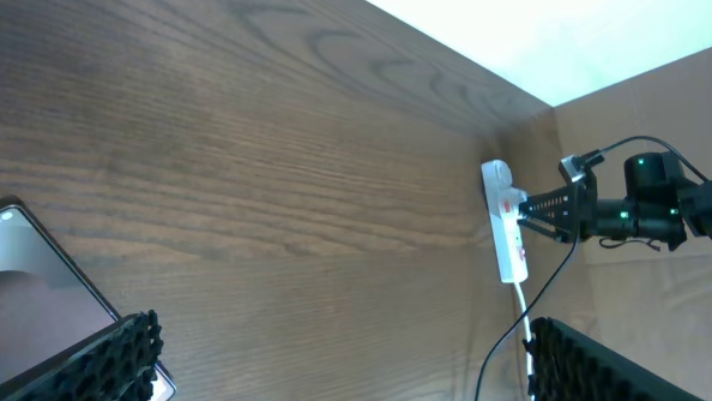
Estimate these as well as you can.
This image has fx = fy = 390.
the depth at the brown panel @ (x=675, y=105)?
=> Approx. 83.0 centimetres.
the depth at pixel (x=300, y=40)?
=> Approx. 44.7 centimetres.
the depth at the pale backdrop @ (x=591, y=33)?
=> Approx. 71.1 centimetres.
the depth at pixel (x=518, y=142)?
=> Approx. 83.0 centimetres.
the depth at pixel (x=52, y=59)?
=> Approx. 27.3 centimetres.
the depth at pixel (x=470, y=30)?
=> Approx. 66.0 centimetres.
